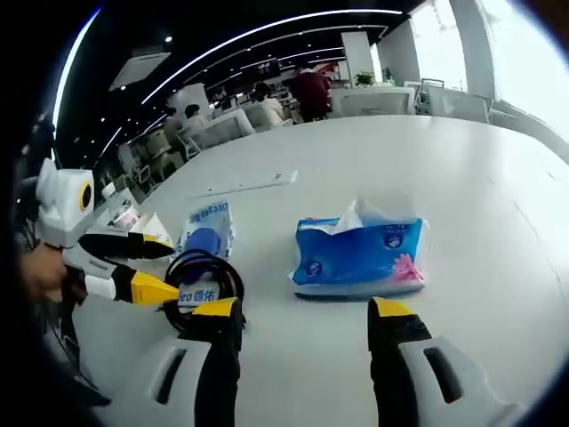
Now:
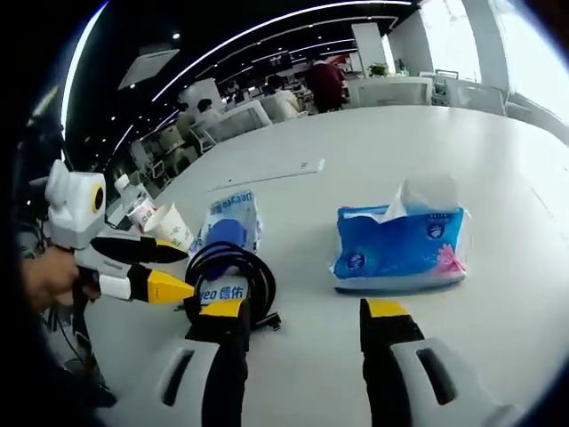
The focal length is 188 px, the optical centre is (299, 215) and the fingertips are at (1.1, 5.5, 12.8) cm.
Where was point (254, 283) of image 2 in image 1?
[224, 288]
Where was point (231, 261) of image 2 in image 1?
[206, 267]
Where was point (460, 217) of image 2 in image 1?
[419, 228]
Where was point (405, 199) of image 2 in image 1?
[361, 211]
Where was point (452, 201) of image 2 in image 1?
[410, 212]
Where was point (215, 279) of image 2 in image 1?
[192, 283]
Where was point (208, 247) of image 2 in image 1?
[184, 254]
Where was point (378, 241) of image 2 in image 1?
[334, 251]
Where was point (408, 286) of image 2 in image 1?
[365, 293]
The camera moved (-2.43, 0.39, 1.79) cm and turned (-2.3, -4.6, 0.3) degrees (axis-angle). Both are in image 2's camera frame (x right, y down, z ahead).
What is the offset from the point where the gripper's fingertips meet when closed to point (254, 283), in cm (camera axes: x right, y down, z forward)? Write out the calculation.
In image 1: (224, 288)
Lens distortion: too large to triangulate
Depth ≈ 19.9 cm
Right of the camera ≈ -5.1 cm
Down from the camera ≈ 7.7 cm
From the fingertips = (right, down, depth) - fingertips = (-5.1, 7.7, 19.9) - (1.1, 5.5, 12.8) = (-6.2, 2.2, 7.1) cm
Between the fingers? no
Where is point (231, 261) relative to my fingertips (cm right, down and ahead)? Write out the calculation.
In image 1: (206, 267)
Lens distortion: too large to triangulate
Depth ≈ 21.9 cm
Right of the camera ≈ -8.5 cm
Down from the camera ≈ 5.7 cm
From the fingertips = (right, down, depth) - fingertips = (-8.5, 5.7, 21.9) - (1.1, 5.5, 12.8) = (-9.6, 0.2, 9.1) cm
Between the fingers? no
